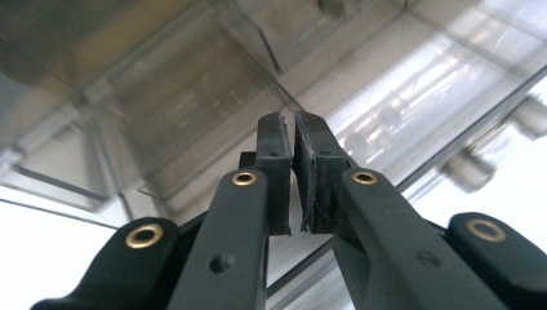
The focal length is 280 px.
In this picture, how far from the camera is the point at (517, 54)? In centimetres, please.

Maybe 10.8 centimetres.

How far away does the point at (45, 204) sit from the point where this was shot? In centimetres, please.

Its depth is about 16.1 centimetres.

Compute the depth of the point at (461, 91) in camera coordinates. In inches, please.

Somewhere near 4.3 inches.

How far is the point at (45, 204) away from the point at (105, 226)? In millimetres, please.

Just about 53 millimetres.

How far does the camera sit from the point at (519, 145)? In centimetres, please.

Depth: 9.5 centimetres.

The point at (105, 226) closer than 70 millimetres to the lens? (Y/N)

N

